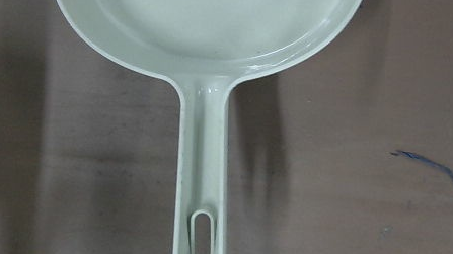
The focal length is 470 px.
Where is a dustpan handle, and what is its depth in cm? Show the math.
Position in the image: (200, 214)
Edge pixels: (177, 187), (225, 188)
Size in the image = sqrt((225 - 177)**2 + (188 - 187)**2) = 48 px
True size ~ 2.9 cm
Distance = focal length * true size / size in the image = 470 * 2.9 / 48 = 28.4 cm
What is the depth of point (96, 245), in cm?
37.3
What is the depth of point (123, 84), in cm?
36.2
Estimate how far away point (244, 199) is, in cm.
36.6
